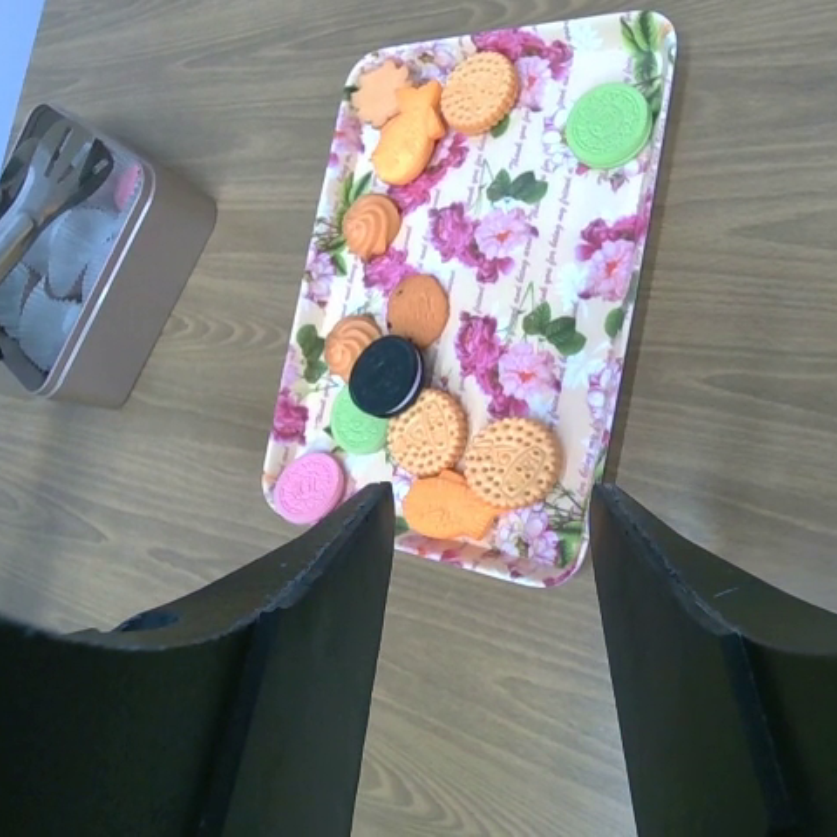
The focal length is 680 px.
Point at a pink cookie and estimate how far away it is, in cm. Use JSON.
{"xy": [311, 483], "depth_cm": 40.0}
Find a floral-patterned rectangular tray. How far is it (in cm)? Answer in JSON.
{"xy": [530, 236], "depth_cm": 36.8}
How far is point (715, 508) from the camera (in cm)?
31.0
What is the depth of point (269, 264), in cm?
46.6
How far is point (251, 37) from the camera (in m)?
0.509
